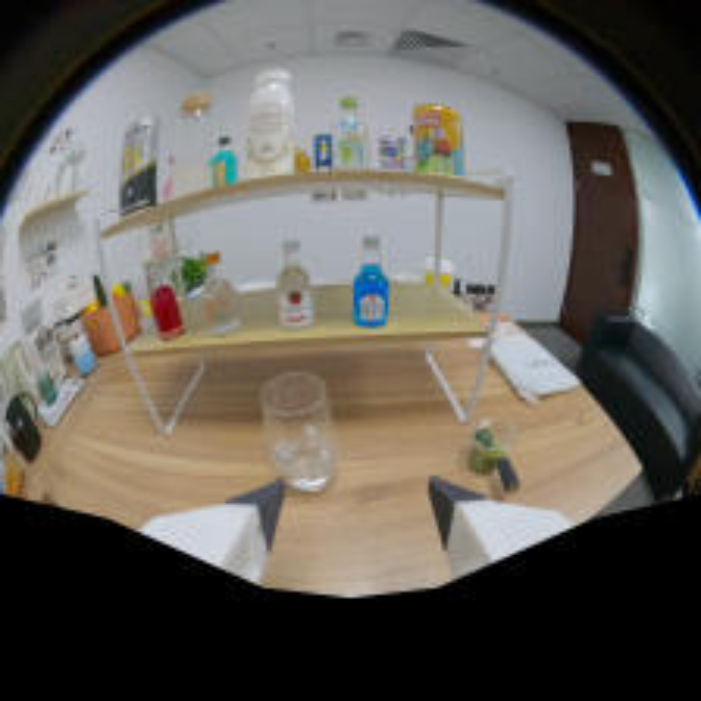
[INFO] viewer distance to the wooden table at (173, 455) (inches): 12.7
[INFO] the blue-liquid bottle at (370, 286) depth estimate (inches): 11.1
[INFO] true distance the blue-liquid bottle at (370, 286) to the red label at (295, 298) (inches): 3.2
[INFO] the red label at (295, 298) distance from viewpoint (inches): 11.2
